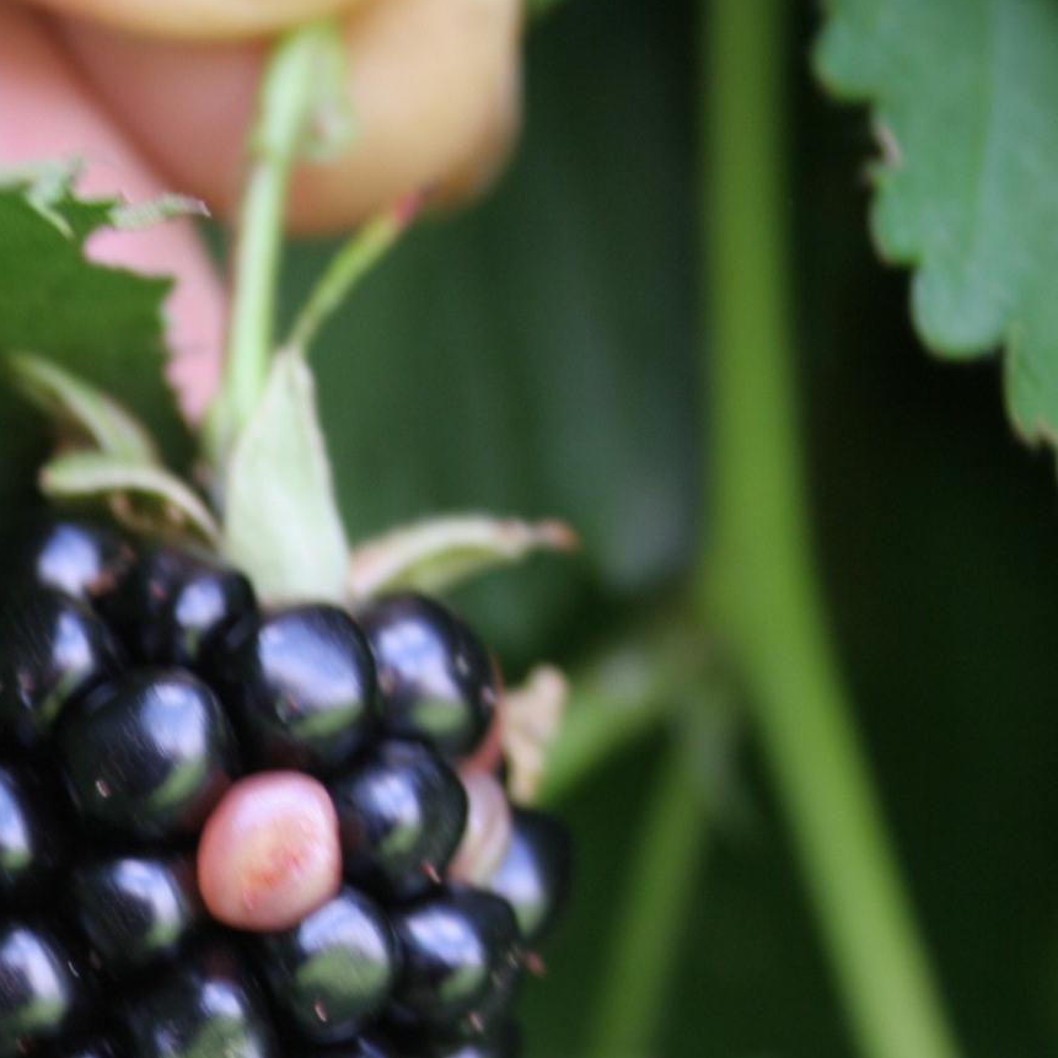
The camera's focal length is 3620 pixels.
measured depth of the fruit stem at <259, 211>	10.0 cm
